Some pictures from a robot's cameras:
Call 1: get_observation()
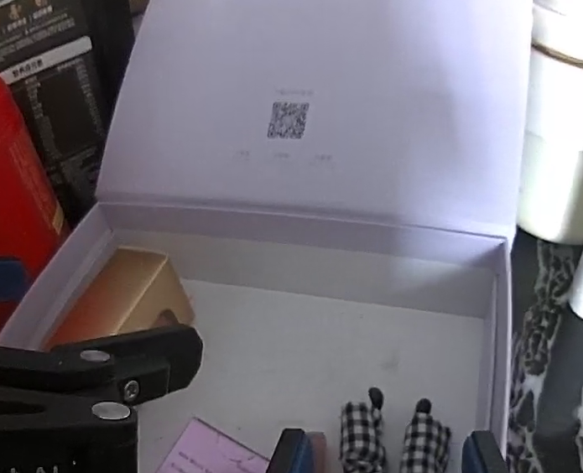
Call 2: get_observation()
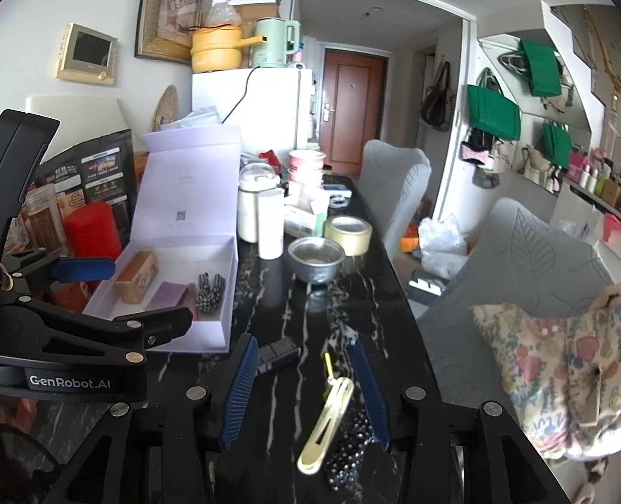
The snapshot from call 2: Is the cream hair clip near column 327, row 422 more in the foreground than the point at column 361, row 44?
yes
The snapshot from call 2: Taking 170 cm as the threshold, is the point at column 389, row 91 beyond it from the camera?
yes
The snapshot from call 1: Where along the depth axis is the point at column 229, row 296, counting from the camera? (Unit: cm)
Its depth is about 28.5 cm.
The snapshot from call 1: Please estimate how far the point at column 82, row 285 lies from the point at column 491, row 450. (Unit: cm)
Straight line: 23.6 cm.
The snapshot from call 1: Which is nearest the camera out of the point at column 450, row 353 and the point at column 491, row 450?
It's the point at column 491, row 450.
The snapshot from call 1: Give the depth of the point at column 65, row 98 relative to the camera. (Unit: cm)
It's 28.5 cm away.
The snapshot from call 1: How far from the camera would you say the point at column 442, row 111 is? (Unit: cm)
It's 22.6 cm away.
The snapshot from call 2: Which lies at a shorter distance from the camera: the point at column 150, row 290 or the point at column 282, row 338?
The point at column 282, row 338, I think.
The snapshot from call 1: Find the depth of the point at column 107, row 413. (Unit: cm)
8.2 cm from the camera.
